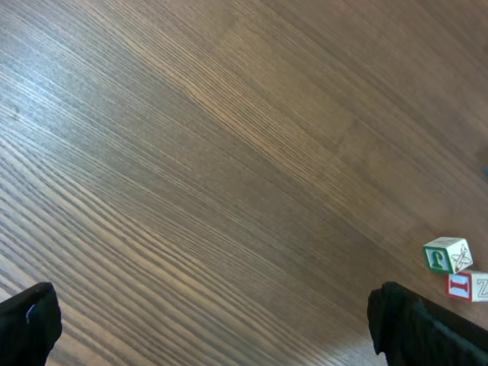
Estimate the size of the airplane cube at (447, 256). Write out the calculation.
True size ≈ 4.0 cm
Opposite edges: (441, 237), (453, 272)
Size in the image = √((453 - 441)² + (272 - 237)²) = 37 px
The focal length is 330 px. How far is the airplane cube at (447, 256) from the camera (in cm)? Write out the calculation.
Depth = focal length × true size / size in the image = 330 × 4.0 / 37 = 35.7 cm
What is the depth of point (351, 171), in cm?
35.3
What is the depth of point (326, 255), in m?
0.335
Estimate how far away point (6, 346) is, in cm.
7.3
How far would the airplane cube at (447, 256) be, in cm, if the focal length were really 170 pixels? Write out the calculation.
Depth = focal length × true size / size in the image = 170 × 4.0 / 37 = 18.4 cm
